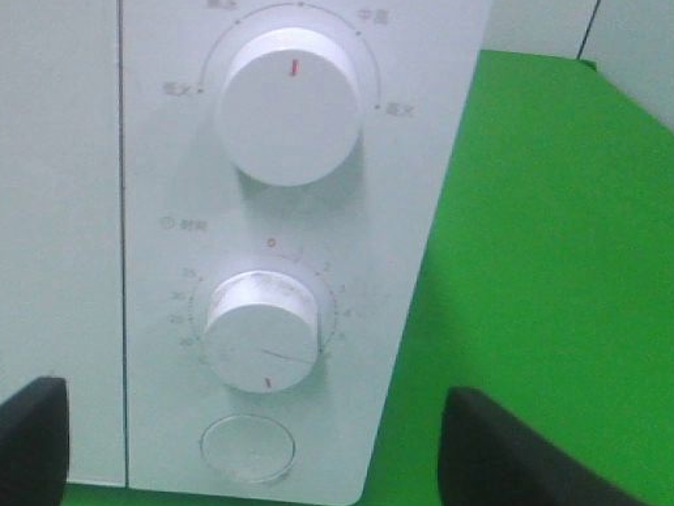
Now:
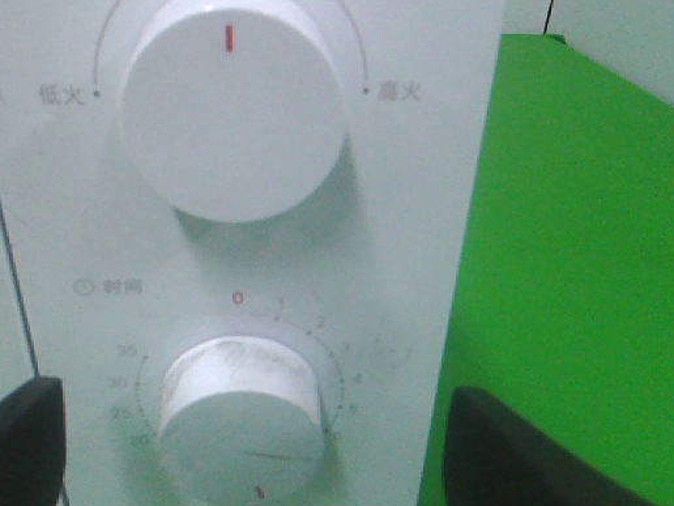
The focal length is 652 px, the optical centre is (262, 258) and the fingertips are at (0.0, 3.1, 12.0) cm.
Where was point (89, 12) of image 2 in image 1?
[205, 38]
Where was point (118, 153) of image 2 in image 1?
[208, 134]
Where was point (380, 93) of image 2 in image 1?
[387, 110]
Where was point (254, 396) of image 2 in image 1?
[274, 309]
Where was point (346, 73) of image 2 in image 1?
[365, 96]
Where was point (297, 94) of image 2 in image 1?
[331, 107]
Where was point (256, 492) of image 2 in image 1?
[266, 382]
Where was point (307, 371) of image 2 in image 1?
[312, 302]
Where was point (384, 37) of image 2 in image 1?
[393, 75]
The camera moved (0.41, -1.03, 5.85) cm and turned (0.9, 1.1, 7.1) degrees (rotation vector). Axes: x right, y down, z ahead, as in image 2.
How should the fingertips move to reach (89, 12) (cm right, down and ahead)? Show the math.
Match in image 1: (205, 38)
Lens distortion: small
Corrected for the turn = (205, 38) rotated by (-0.9, -1.1, -7.1) degrees = (167, 58)
Parallax in x = 167 − 89 = 78 px
Pixels from centre = 167 − 262 = -95 px
Depth = (focal length × move right − pixels from centre × move ahead) / parallax = (652 × 0.41 − (-95) × 5.85) / 78 = (267.32 − (-555.75)) / 78 = 823.07 / 78 = 10.6 cm
Right of the camera = (x − centre x) × depth / focal length = (89 − 262) × 10.6 / 652 = -2.8 cm
Down from the camera = (y − centre y) × depth / focal length = (12 − 258) × 10.6 / 652 = -4.0 cm
From the fingertips = (right, down, depth) − fingertips = (-2.8, -4.0, 10.6) − (0.0, 3.1, 12.0) = (-2.8, -7.1, -1.4) cm
Between the fingers? no
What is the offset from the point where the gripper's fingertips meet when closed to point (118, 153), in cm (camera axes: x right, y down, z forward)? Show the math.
Match in image 1: (208, 134)
Lens distortion: small
Corrected for the turn = (208, 134) rotated by (-0.9, -1.1, -7.1) degrees = (181, 153)
Parallax in x = 181 − 118 = 63 px
Pixels from centre = 181 − 262 = -81 px
Depth = (focal length × move right − pixels from centre × move ahead) / parallax = (652 × 0.41 − (-81) × 5.85) / 63 = (267.32 − (-473.85)) / 63 = 741.17 / 63 = 11.8 cm
Right of the camera = (x − centre x) × depth / focal length = (118 − 262) × 11.8 / 652 = -2.6 cm
Down from the camera = (y − centre y) × depth / focal length = (153 − 258) × 11.8 / 652 = -1.9 cm
From the fingertips = (right, down, depth) − fingertips = (-2.6, -1.9, 11.8) − (0.0, 3.1, 12.0) = (-2.6, -5.0, -0.2) cm
Between the fingers? no
